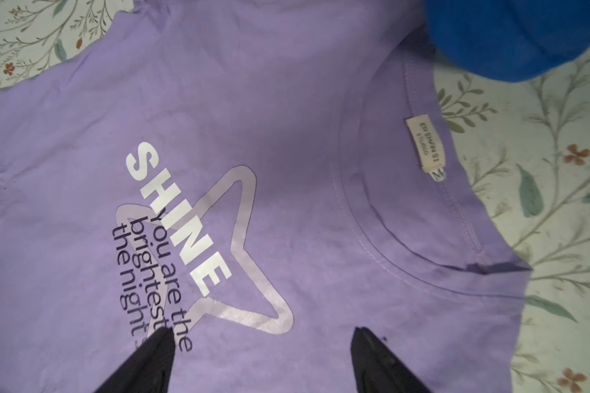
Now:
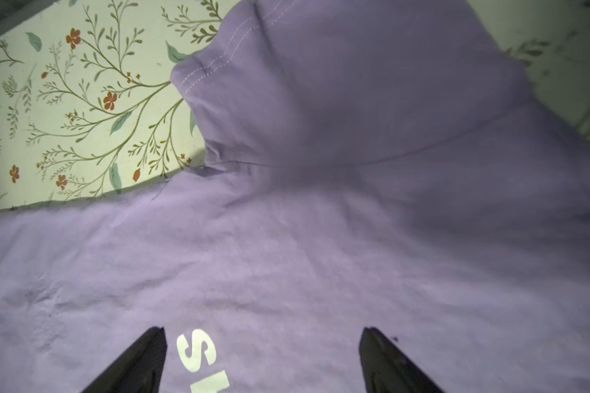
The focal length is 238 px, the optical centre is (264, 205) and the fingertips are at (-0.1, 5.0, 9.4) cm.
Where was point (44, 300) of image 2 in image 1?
out of view
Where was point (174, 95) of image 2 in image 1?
out of view
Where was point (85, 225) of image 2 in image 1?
[36, 94]
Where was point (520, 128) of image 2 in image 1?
out of view
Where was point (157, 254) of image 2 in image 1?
[102, 95]
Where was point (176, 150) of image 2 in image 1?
[110, 15]
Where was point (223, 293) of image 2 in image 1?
[159, 108]
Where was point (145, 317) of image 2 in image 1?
[95, 153]
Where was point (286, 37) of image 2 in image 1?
out of view
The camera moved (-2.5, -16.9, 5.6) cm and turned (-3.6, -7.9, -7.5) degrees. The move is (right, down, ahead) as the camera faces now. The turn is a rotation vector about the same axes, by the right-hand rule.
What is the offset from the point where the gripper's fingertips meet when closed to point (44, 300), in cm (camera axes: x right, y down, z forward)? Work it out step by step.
Match in image 1: out of view, so can't triangulate
Depth ≈ 23.5 cm
Right of the camera ≈ -21.8 cm
Down from the camera ≈ 8.9 cm
From the fingertips = (right, down, depth) − fingertips = (-21.8, 8.9, 23.5) − (-0.1, 5.0, 9.4) = (-21.7, 3.9, 14.1) cm
Between the fingers? no
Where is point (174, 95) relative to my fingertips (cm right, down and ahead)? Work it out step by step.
Match in image 1: out of view, so can't triangulate
Depth ≈ 18.5 cm
Right of the camera ≈ -7.0 cm
Down from the camera ≈ -8.1 cm
From the fingertips = (right, down, depth) − fingertips = (-7.0, -8.1, 18.5) − (-0.1, 5.0, 9.4) = (-6.9, -13.1, 9.1) cm
Between the fingers? no
